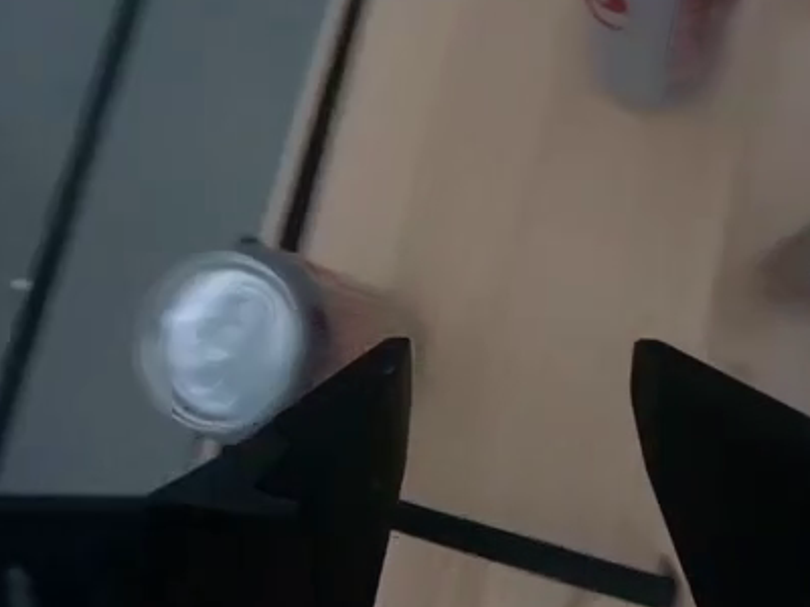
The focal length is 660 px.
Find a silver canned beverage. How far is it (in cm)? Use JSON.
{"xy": [258, 322], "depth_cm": 19.6}
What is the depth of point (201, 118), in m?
1.494
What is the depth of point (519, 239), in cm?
30.8
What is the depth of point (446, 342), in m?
0.307
